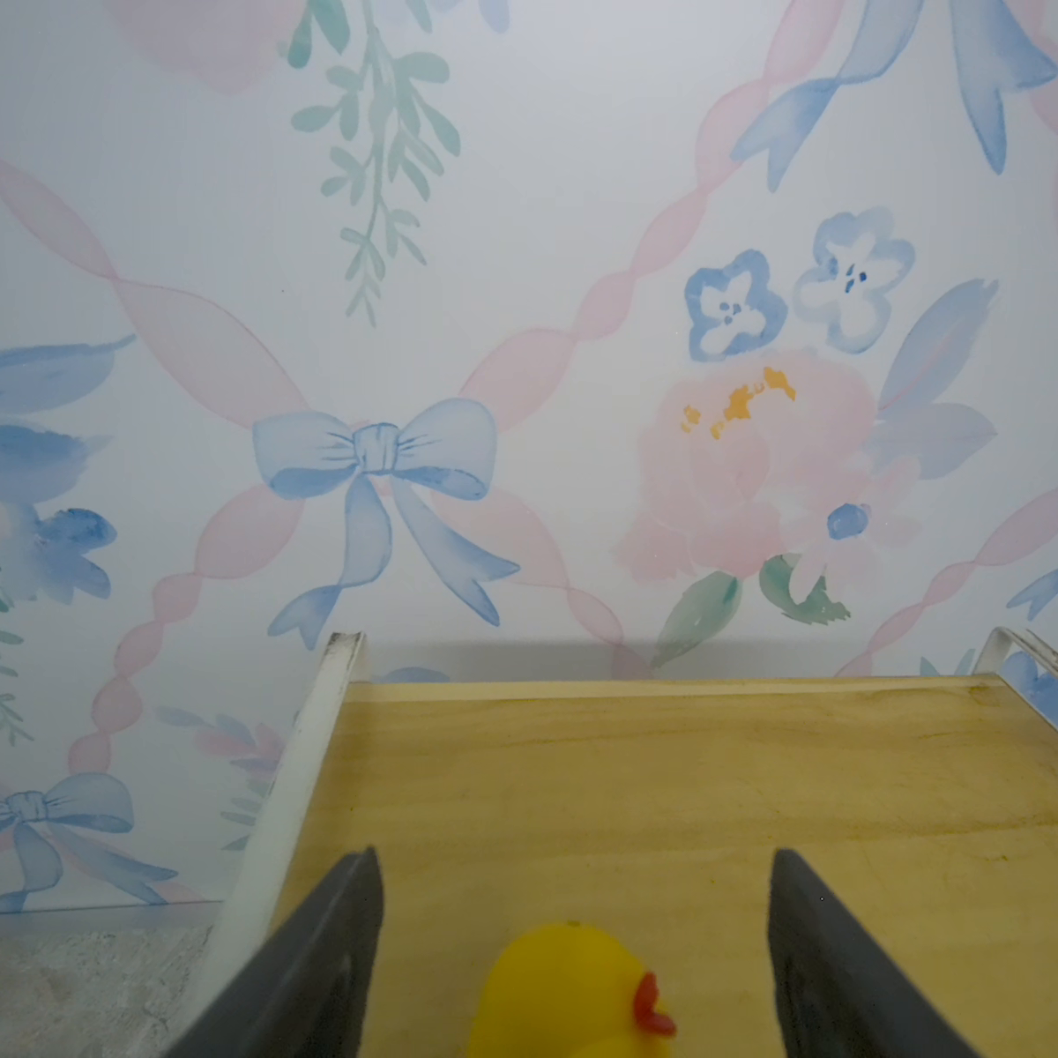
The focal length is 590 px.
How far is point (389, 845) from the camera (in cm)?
18.1
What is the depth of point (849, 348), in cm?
36.9
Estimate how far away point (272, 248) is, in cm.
30.7
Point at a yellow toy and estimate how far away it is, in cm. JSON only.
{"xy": [570, 993], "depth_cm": 10.8}
